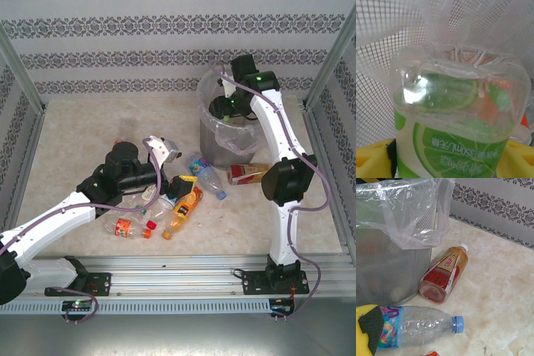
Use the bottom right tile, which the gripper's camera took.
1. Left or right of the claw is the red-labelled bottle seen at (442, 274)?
left
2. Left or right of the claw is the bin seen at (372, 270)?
left
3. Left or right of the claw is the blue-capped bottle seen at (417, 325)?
left
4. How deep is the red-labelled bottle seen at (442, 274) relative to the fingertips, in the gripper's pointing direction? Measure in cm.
about 26.8 cm
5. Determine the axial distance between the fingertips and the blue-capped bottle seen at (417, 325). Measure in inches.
about 6.2 in
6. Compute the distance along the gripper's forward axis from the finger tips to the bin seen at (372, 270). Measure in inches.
about 7.2 in
